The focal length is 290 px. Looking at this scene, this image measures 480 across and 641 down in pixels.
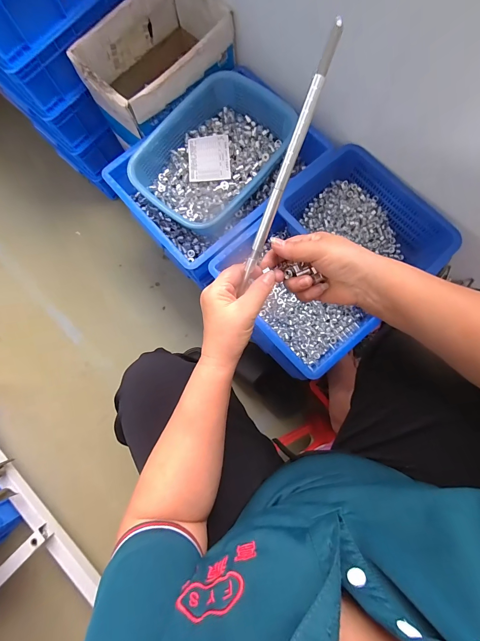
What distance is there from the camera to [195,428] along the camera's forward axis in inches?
12.51

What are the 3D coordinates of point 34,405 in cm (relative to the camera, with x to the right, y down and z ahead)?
(-61.5, 25.4, 86.3)

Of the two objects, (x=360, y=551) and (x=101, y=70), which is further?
(x=101, y=70)

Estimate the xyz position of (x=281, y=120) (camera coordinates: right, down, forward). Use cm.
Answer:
(9.2, -43.8, 63.3)

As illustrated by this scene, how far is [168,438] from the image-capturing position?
1.067 feet

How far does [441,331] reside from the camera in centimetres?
28.9

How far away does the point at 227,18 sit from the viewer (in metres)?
0.58

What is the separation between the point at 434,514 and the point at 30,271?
1.12 metres

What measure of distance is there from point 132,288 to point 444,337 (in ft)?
2.67

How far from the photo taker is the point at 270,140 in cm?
67.3

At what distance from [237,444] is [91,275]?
0.77 meters

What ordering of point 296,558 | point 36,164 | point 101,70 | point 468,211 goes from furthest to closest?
point 36,164 → point 101,70 → point 468,211 → point 296,558

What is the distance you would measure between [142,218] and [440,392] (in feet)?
1.97

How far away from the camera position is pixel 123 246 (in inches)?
37.11

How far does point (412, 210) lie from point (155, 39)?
0.72 m

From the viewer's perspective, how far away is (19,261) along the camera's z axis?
0.93m

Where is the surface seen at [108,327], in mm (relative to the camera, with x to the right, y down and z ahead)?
(-392, 20, 864)

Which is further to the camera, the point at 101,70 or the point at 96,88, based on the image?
the point at 101,70

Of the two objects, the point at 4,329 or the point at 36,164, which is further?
the point at 36,164

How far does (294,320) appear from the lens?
0.63 m

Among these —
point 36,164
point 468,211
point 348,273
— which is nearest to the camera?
point 348,273

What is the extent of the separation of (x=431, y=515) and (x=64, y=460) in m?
0.93

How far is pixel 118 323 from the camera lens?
34.18 inches
